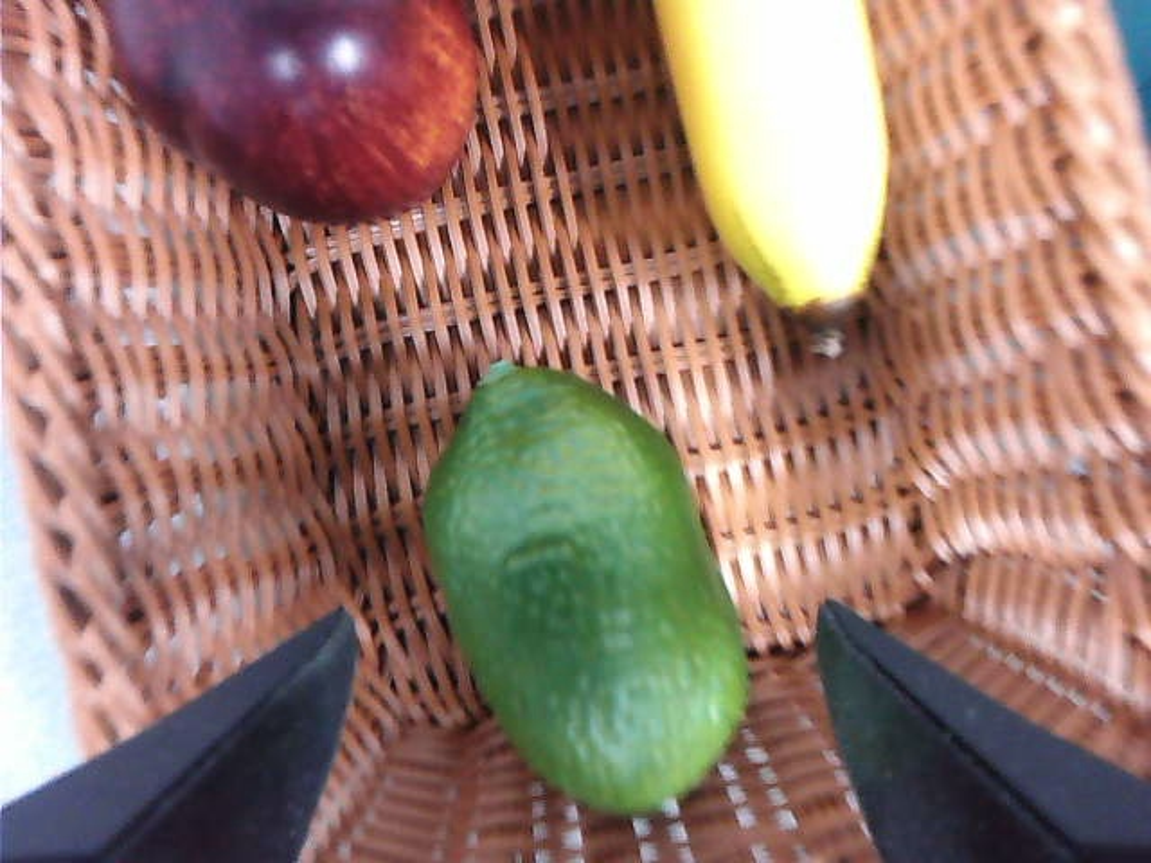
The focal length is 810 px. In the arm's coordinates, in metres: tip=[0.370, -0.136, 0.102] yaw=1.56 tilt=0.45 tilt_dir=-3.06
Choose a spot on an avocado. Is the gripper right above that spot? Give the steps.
Avocado: pixel (579, 585)
Spot straight below the gripper: (599, 615)
Error right in the picture ≈ -0.003 m
Error up in the picture ≈ 0.005 m
Picture right, in the arm's axes = (cos(yaw), sin(yaw)) = (cos(1.56), sin(1.56)) = (0.011, 1.000)
Picture up, in the arm's axes = (-sin(yaw), cos(yaw)) = (-1.000, 0.011)
Move = error right × picture right + error up × picture up = -0.003 × (0.011, 1.000) + 0.005 × (-1.000, 0.011) = (-0.005, -0.003) m
Goal = tip + move = (0.370, -0.136) + (-0.005, -0.003) = (0.365, -0.139) m
Length of the move = √((-0.005)² + (-0.003)²) = 0.006 m
Lined up (within 0.02 m)? 0.006 < 0.02, so yes
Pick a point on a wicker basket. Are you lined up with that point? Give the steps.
Wicker basket: pixel (1008, 452)
Spot straight below the gripper: (599, 615)
Error right in the picture ≈ 0.081 m
Error up in the picture ≈ 0.029 m
Picture right, in the arm's axes = (cos(yaw), sin(yaw)) = (cos(1.56), sin(1.56)) = (0.011, 1.000)
Picture up, in the arm's axes = (-sin(yaw), cos(yaw)) = (-1.000, 0.011)
Move = error right × picture right + error up × picture up = 0.081 × (0.011, 1.000) + 0.029 × (-1.000, 0.011) = (-0.028, 0.081) m
Goal = tip + move = (0.370, -0.136) + (-0.028, 0.081) = (0.342, -0.055) m
Length of the move = √((-0.028)² + 0.081²) = 0.086 m
Lined up (within 0.02 m)? 0.086 ≥ 0.02, so no
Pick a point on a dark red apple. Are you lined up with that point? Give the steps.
Dark red apple: pixel (297, 99)
Spot straight below the gripper: (599, 615)
Error right in the picture ≈ -0.050 m
Error up in the picture ≈ 0.088 m
Picture right, in the arm's axes = (cos(yaw), sin(yaw)) = (cos(1.56), sin(1.56)) = (0.011, 1.000)
Picture up, in the arm's axes = (-sin(yaw), cos(yaw)) = (-1.000, 0.011)
Move = error right × picture right + error up × picture up = -0.050 × (0.011, 1.000) + 0.088 × (-1.000, 0.011) = (-0.089, -0.049) m
Goal = tip + move = (0.370, -0.136) + (-0.089, -0.049) = (0.281, -0.185) m
Length of the move = √((-0.089)² + (-0.049)²) = 0.102 m
Lined up (within 0.02 m)? 0.102 ≥ 0.02, so no
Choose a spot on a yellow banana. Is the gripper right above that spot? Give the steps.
Yellow banana: pixel (783, 135)
Spot straight below the gripper: (599, 615)
Error right in the picture ≈ 0.035 m
Error up in the picture ≈ 0.087 m
Picture right, in the arm's axes = (cos(yaw), sin(yaw)) = (cos(1.56), sin(1.56)) = (0.011, 1.000)
Picture up, in the arm's axes = (-sin(yaw), cos(yaw)) = (-1.000, 0.011)
Move = error right × picture right + error up × picture up = 0.035 × (0.011, 1.000) + 0.087 × (-1.000, 0.011) = (-0.087, 0.036) m
Goal = tip + move = (0.370, -0.136) + (-0.087, 0.036) = (0.283, -0.100) m
Length of the move = √((-0.087)² + 0.036²) = 0.094 m
Lined up (within 0.02 m)? 0.094 ≥ 0.02, so no
